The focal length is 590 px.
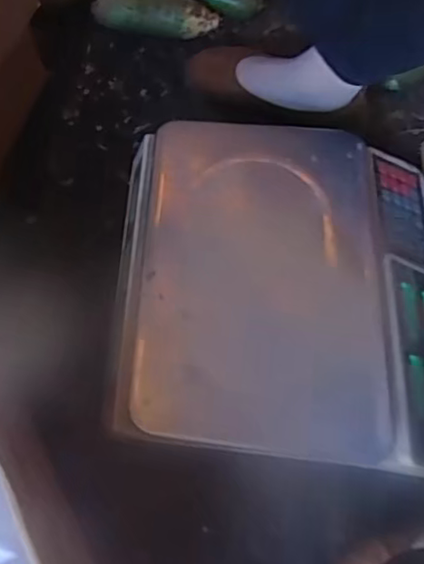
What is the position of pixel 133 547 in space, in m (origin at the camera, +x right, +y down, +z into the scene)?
(-0.079, 0.238, 0.609)

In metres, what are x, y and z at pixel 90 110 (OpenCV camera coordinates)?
(-0.163, -0.232, 0.761)

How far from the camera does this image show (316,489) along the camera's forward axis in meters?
0.630

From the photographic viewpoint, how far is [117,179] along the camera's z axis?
73.2cm

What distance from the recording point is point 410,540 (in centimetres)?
61.2

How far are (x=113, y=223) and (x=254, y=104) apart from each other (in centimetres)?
24.0

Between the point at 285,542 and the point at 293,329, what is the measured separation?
0.191m

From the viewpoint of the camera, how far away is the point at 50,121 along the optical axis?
0.739m

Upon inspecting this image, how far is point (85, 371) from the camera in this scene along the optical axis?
0.652m

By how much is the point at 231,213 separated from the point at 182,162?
7.5cm

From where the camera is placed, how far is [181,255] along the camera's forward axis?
1.964 feet

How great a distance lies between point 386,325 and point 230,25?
0.471 m

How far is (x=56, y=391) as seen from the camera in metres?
0.632

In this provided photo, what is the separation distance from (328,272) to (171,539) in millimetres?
290

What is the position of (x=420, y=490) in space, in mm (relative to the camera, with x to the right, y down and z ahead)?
(181, 177, 624)

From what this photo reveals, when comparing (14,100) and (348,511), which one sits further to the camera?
(14,100)

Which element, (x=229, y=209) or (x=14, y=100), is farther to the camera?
(x=14, y=100)

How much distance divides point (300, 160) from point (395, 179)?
0.127m

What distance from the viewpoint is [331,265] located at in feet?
2.006

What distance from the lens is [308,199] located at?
62.5 cm
